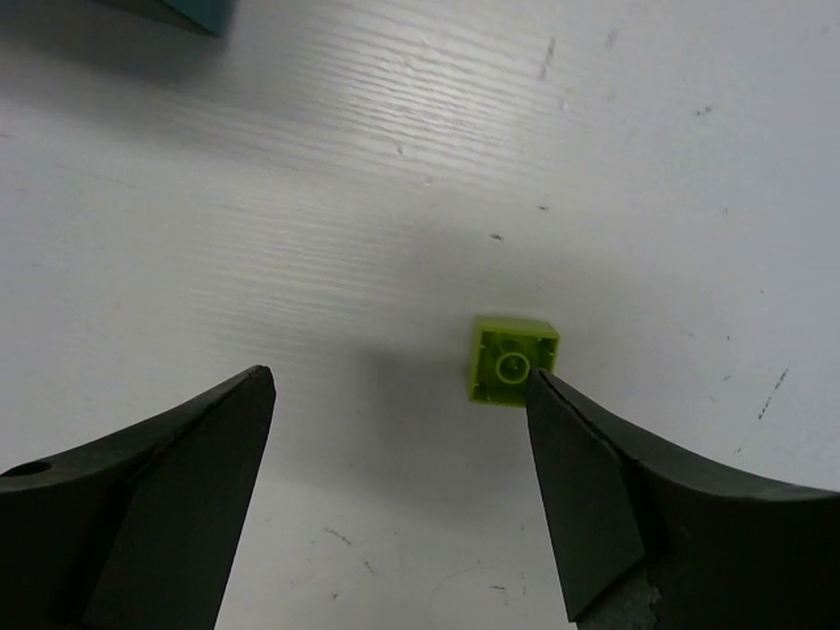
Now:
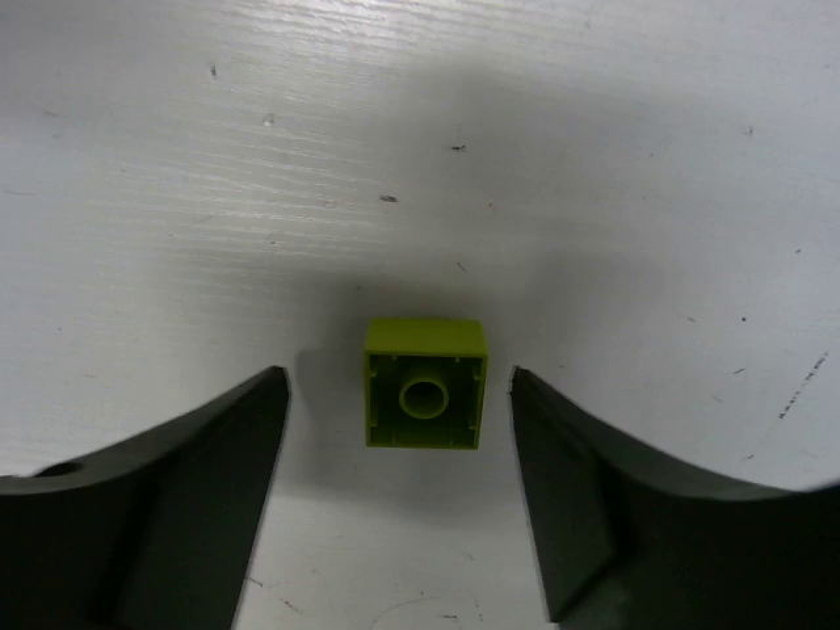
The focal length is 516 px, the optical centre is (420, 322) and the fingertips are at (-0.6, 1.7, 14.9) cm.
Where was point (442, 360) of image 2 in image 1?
[528, 340]
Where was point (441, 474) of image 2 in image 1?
[496, 461]
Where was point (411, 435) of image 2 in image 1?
[500, 395]
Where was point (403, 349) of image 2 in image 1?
[505, 329]
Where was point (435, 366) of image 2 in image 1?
[522, 345]
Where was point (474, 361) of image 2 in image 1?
[550, 342]
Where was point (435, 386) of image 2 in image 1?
[521, 359]
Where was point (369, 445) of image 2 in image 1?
[472, 400]
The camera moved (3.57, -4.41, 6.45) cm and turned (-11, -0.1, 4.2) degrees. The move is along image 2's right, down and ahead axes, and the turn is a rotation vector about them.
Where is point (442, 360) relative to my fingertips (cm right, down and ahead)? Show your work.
Same point in image 1: (528, 340)
Lens distortion: small
With the camera's turn undone = (528, 340) rotated by (11, 0.1, -4.2) degrees = (528, 232)
Shift in y = 232 − 360 = -128 px
Pixels from centre = 232 − 322 = -90 px
Depth = (focal length × move down − pixels from centre × move ahead) / shift = (516 × (-4.41) − (-90) × 6.45) / (-128) = (-2275.56 − (-580.5)) / (-128) = -1695.06 / (-128) = 13.2 cm
Right of the camera = (x − centre x) × depth / focal length = (442 − 420) × 13.2 / 516 = 0.6 cm
Down from the camera = (y − centre y) × depth / focal length = (360 − 322) × 13.2 / 516 = 1.0 cm
From the fingertips = (right, down, depth) − fingertips = (0.6, 1.0, 13.2) − (-0.6, 1.7, 14.9) = (1.2, -0.7, -1.7) cm
Between the fingers? maybe
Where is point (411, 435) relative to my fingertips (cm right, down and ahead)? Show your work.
Same point in image 1: (500, 395)
Lens distortion: small
With the camera's turn undone = (500, 395) rotated by (11, 0.1, -4.2) degrees = (502, 289)
Shift in y = 289 − 435 = -146 px
Pixels from centre = 289 − 322 = -33 px
Depth = (focal length × move down − pixels from centre × move ahead) / shift = (516 × (-4.41) − (-33) × 6.45) / (-146) = (-2275.56 − (-212.85)) / (-146) = -2062.71 / (-146) = 14.1 cm
Right of the camera = (x − centre x) × depth / focal length = (411 − 420) × 14.1 / 516 = -0.2 cm
Down from the camera = (y − centre y) × depth / focal length = (435 − 322) × 14.1 / 516 = 3.1 cm
From the fingertips = (right, down, depth) − fingertips = (-0.2, 3.1, 14.1) − (-0.6, 1.7, 14.9) = (0.4, 1.4, -0.8) cm
Between the fingers? yes
